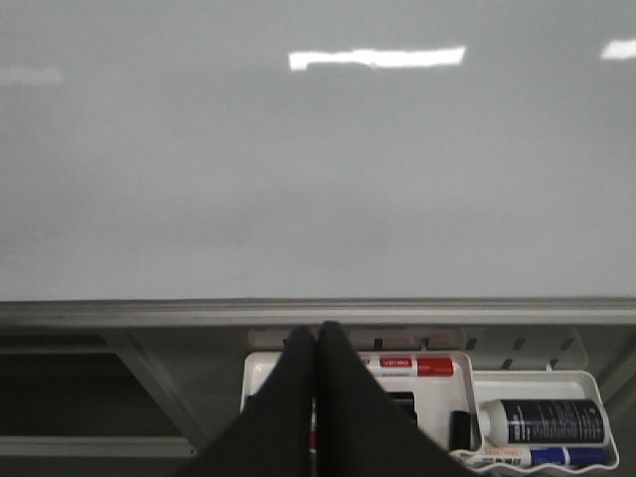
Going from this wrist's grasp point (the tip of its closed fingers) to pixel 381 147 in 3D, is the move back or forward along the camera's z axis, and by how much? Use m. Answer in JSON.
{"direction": "forward", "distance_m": 0.152}

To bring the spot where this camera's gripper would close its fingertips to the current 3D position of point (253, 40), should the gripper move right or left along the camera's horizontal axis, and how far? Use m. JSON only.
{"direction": "left", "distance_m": 0.035}

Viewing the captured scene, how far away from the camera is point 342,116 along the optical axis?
0.862 ft

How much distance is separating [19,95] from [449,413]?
1.280 feet

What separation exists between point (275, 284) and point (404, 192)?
0.331ft

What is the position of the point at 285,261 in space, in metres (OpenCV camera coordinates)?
(-0.023, 0.021, 0.304)

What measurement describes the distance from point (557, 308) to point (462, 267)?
66 millimetres

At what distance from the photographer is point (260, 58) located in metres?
0.253

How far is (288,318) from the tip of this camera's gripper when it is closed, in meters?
0.199

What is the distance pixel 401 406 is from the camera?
416 mm

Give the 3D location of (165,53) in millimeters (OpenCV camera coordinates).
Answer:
(-82, -91, 256)

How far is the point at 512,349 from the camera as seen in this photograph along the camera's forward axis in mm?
432

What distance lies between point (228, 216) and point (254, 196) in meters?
0.022

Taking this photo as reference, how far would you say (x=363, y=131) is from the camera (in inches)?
10.47

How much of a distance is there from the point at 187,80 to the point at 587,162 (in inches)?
8.68

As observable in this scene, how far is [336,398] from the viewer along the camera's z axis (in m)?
0.081

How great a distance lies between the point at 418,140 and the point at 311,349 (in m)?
0.191

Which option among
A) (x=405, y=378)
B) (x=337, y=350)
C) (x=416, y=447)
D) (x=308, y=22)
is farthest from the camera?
(x=405, y=378)

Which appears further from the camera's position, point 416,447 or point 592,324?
point 592,324

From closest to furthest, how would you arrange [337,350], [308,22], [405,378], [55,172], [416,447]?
[416,447], [337,350], [308,22], [55,172], [405,378]

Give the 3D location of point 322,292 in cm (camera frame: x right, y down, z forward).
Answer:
(0.0, 4.1, 31.2)

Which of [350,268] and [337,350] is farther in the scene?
[350,268]

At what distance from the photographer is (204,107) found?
0.266m

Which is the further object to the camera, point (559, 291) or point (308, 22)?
point (559, 291)

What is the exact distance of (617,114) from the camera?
0.255m

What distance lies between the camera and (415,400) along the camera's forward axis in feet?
1.387

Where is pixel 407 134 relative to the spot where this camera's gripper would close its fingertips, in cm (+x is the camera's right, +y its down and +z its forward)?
(4.6, -8.3, 14.8)
